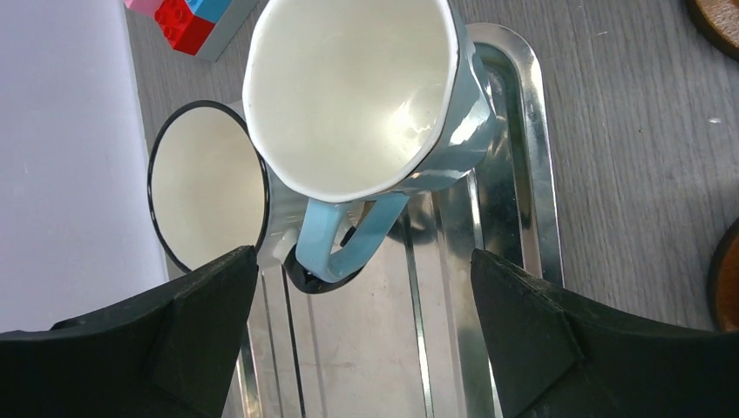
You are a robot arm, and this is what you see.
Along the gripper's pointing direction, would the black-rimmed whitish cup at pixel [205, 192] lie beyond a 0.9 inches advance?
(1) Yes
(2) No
1
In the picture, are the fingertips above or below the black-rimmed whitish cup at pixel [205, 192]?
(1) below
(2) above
1
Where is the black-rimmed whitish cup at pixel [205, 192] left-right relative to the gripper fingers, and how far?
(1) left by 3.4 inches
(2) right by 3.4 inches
1
